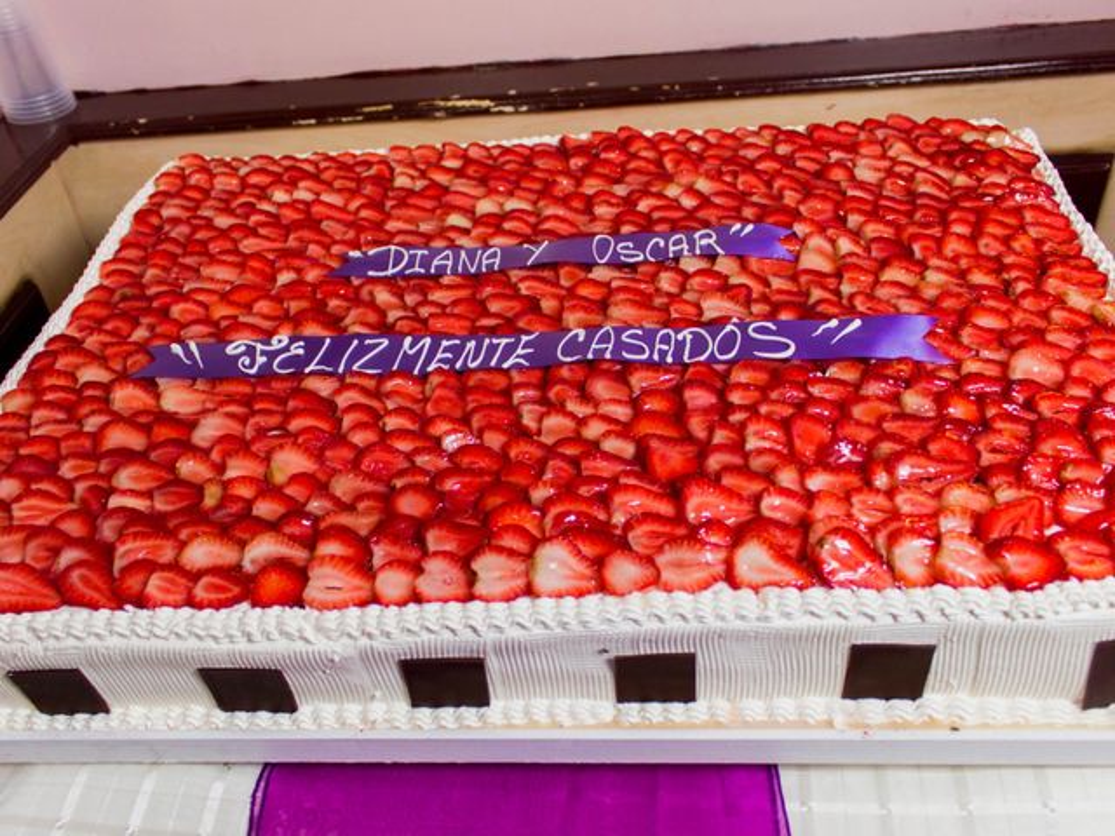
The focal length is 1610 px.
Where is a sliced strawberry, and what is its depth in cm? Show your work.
Position in the image: (767, 558)
Edge pixels: (736, 546), (816, 580)
Size in the image = √((816 - 736)² + (580 - 546)²) = 87 px
Real size ≈ 3.9 cm
Distance from the camera = focal length × real size / size in the image = 1610 × 3.9 / 87 = 72.2 cm
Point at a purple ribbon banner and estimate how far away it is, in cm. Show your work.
Position in the image: (546, 349)
Edge pixels: (141, 370), (929, 328)
Size in the image = √((929 - 141)² + (370 - 328)²) = 789 px
Real size ≈ 42.0 cm
Distance from the camera = focal length × real size / size in the image = 1610 × 42.0 / 789 = 85.7 cm
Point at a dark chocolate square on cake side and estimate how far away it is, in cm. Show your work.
Position in the image: (60, 692)
Edge pixels: (7, 676), (107, 704)
Size in the image = √((107 - 7)² + (704 - 676)²) = 104 px
Real size ≈ 4.9 cm
Distance from the camera = focal length × real size / size in the image = 1610 × 4.9 / 104 = 75.9 cm
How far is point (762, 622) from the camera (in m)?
0.713
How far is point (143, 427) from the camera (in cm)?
83.8
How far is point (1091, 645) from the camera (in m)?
0.713
